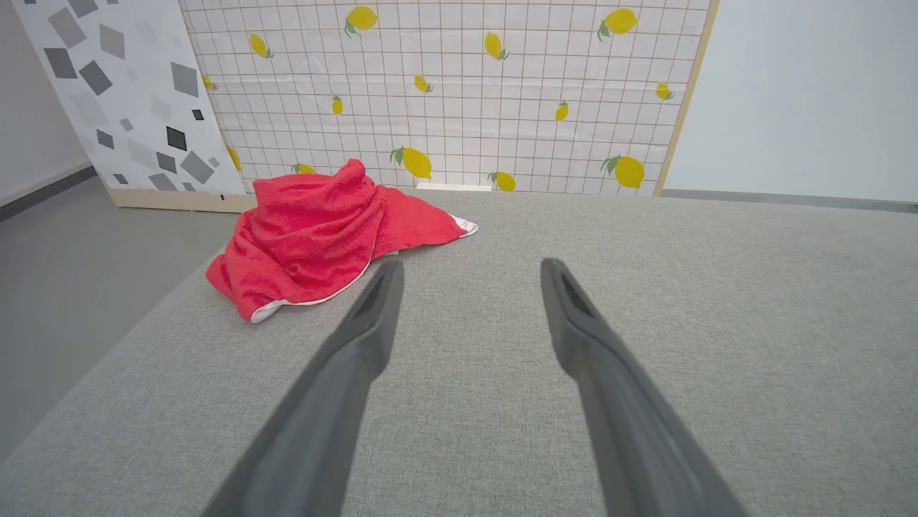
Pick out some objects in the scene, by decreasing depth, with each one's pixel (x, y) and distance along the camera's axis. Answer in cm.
lemon print panel: [417, 163]; 99.6 cm
lemon print panel: [503, 181]; 99.0 cm
white patterned panel: [125, 75]; 94.2 cm
lemon print panel: [629, 172]; 93.5 cm
white patterned panel: [575, 96]; 84.9 cm
lemon print panel: [493, 46]; 80.9 cm
lemon print panel: [621, 21]; 75.3 cm
red cloth: [307, 238]; 30.2 cm

